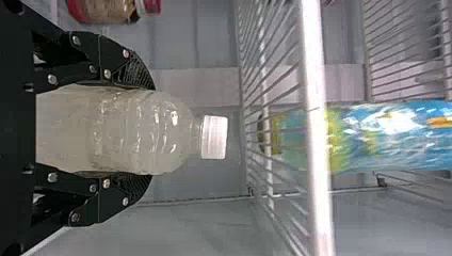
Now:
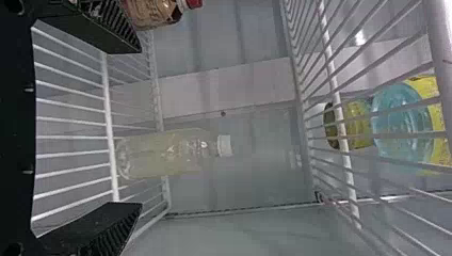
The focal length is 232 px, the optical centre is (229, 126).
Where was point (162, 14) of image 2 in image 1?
[120, 15]
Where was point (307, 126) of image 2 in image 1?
[247, 130]
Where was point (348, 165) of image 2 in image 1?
[269, 167]
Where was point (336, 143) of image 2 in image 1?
[262, 148]
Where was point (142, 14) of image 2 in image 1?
[99, 12]
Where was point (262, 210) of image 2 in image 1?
[202, 202]
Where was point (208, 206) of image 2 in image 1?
[153, 197]
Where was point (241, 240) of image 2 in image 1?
[178, 227]
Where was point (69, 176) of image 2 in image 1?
hidden
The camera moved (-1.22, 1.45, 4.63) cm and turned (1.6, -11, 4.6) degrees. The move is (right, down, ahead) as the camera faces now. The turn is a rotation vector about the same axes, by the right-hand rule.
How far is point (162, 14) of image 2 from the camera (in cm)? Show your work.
Match in image 1: (120, 15)
Lens distortion: small
Corrected for the turn = (120, 15) rotated by (-1.6, 11, -4.6) degrees = (164, 37)
Disparity in y = 37 - 14 = 23 px
Pixels from centre = 37 - 126 = -89 px
Depth = (focal length * move down - pixels from centre * move ahead) / disparity = (232 * 1.45 - (-89) * 4.63) / 23 = (336.4 - (-412.07)) / 23 = 748.47 / 23 = 32.5 cm
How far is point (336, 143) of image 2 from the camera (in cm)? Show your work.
Match in image 1: (262, 148)
Lens distortion: small
Corrected for the turn = (262, 148) rotated by (-1.6, 11, -4.6) degrees = (312, 151)
Disparity in x = 312 - 336 = -24 px
Pixels from centre = 312 - 229 = 83 px
Depth = (focal length * move right - pixels from centre * move ahead) / disparity = (232 * (-1.22) - 83 * 4.63) / (-24) = (-283.04 - 384.29) / (-24) = -667.33 / (-24) = 27.8 cm
